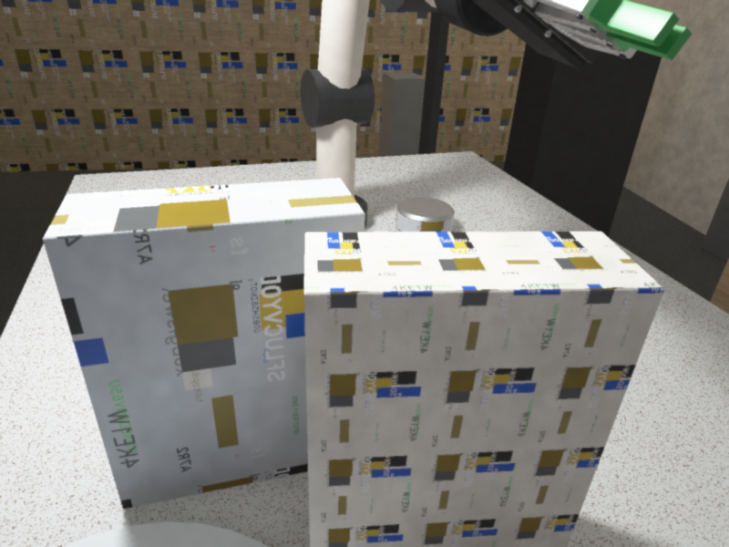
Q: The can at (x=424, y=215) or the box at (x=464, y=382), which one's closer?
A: The box
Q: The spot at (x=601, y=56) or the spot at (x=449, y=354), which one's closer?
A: The spot at (x=449, y=354)
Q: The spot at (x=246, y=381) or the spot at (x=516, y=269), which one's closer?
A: The spot at (x=516, y=269)
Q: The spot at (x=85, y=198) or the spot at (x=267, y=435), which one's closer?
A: The spot at (x=85, y=198)
